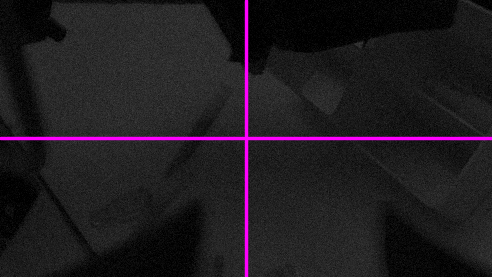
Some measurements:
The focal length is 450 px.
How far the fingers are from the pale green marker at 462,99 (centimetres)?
22.9 cm
